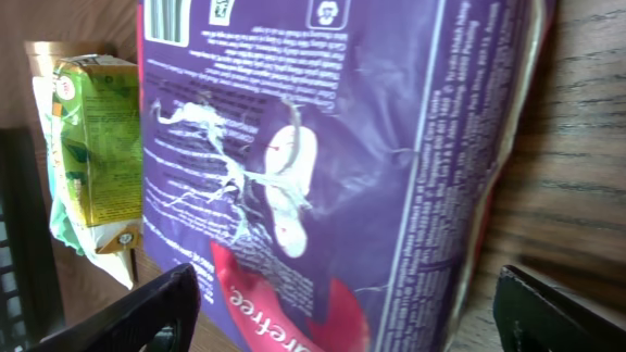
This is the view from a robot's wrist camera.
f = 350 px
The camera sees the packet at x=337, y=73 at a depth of 6.9 cm.
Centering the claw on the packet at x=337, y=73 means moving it 0.1 cm to the left and 5.7 cm up.
